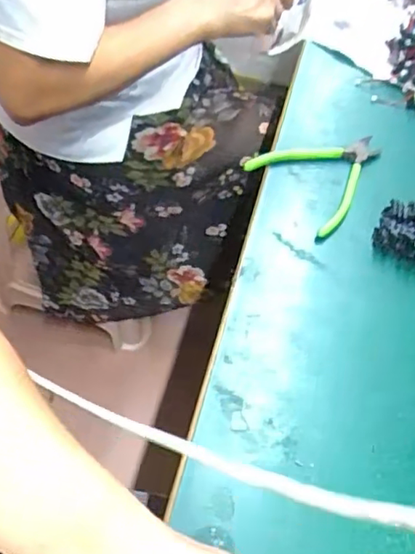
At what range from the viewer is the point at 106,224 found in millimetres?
962

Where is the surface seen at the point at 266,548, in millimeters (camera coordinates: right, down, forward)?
(41, 191, 399)

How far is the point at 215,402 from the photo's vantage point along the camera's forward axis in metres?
0.448

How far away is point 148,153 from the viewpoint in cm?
82.1

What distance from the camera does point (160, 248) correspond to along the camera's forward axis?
1.001 metres

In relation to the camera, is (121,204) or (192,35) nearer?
(192,35)

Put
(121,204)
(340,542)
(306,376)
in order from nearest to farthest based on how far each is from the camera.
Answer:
(340,542), (306,376), (121,204)

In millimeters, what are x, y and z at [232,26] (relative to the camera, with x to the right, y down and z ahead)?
(29, -282, 667)

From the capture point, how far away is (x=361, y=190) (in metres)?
0.582

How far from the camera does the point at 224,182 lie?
88.4cm

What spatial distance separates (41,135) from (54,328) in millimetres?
499

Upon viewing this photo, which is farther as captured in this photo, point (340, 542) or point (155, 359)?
point (155, 359)

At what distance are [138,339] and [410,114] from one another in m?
0.744

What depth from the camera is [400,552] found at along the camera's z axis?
38.9 centimetres

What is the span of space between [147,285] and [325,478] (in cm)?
70.1

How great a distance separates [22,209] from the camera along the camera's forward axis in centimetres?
99.0

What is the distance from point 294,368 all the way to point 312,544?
134 millimetres

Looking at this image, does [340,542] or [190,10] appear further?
[190,10]

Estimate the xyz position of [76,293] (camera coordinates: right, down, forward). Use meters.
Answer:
(-0.250, 0.032, 1.118)

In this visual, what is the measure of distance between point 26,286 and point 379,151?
78.4cm

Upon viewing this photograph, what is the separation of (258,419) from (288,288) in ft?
0.414

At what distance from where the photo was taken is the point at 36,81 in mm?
615

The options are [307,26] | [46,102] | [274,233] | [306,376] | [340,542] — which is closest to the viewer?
[340,542]
